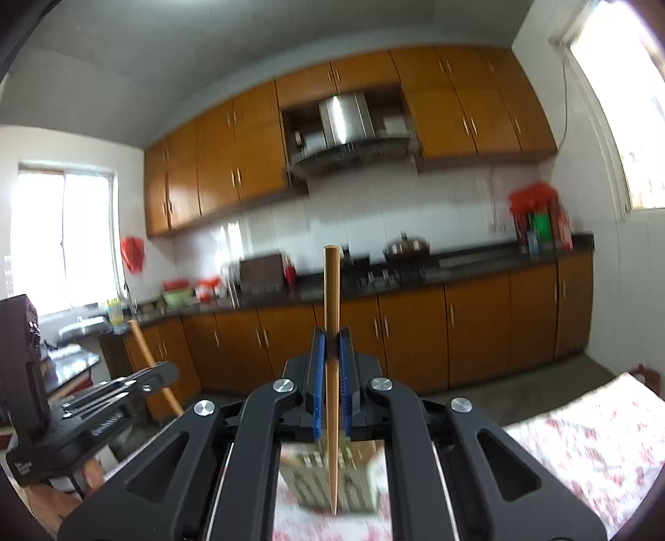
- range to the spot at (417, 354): 1.34 m
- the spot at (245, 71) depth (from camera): 1.61 m
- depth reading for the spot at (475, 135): 1.30 m
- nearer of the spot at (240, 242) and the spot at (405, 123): the spot at (405, 123)
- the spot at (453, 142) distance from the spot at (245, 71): 1.78 m
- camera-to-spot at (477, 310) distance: 1.24 m
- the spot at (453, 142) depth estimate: 1.34 m
